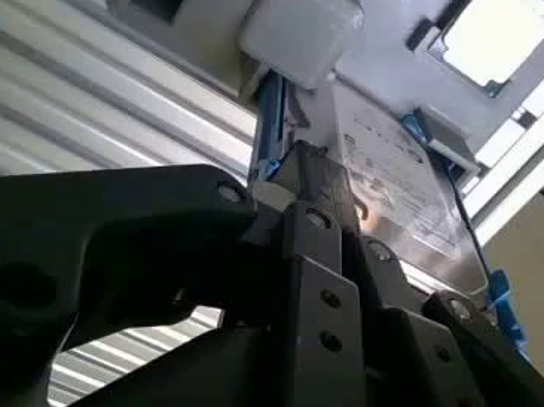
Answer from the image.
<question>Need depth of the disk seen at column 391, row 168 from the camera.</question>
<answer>25.8 centimetres.</answer>
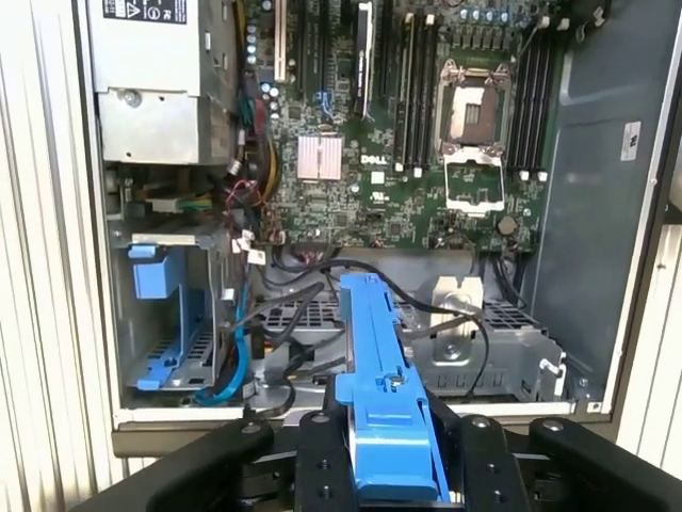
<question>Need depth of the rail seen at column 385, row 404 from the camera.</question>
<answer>11.6 centimetres.</answer>
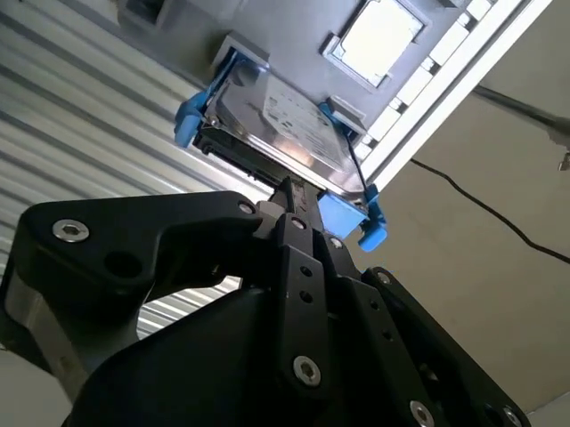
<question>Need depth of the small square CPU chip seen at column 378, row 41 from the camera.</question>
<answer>26.9 centimetres.</answer>
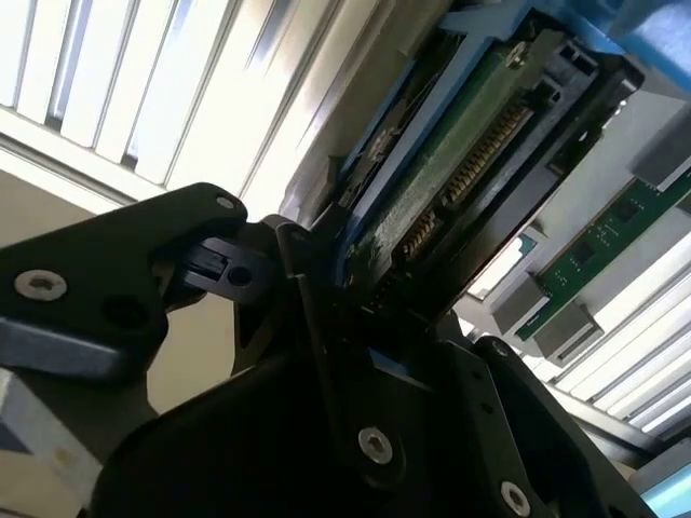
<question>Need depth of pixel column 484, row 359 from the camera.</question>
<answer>11.4 centimetres.</answer>
